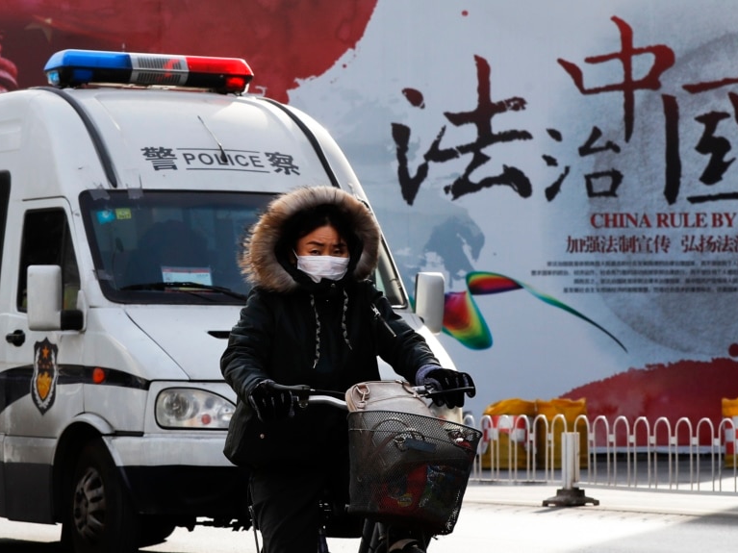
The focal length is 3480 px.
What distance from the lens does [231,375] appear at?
10809 millimetres

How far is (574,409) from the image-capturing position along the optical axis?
40.0m

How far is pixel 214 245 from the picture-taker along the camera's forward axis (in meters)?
18.9

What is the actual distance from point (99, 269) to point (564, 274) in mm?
24843

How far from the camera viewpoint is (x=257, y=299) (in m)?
11.2

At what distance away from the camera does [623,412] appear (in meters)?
42.8

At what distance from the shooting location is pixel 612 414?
140ft

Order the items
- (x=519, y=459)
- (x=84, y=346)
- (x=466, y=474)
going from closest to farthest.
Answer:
(x=466, y=474)
(x=84, y=346)
(x=519, y=459)

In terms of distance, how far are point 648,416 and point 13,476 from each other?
2383cm

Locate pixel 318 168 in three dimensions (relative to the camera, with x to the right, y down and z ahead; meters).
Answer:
(-0.30, -0.62, 20.19)

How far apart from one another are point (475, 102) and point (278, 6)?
2.76 meters

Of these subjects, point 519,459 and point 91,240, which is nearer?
point 91,240

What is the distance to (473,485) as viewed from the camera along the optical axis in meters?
36.1

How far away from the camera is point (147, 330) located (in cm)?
1774

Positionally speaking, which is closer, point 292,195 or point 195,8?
point 292,195

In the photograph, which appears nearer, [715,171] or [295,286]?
[295,286]

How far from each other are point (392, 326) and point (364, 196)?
8.87 meters

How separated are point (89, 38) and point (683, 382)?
853 cm

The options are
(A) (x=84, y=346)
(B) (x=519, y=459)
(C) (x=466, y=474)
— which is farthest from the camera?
(B) (x=519, y=459)

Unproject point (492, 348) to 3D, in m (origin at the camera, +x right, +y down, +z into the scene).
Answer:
(1.52, 0.89, 43.05)

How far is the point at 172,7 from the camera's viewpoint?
143ft

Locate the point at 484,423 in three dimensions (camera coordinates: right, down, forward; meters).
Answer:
(1.27, 1.62, 38.36)

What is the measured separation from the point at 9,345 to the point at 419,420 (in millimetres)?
10397
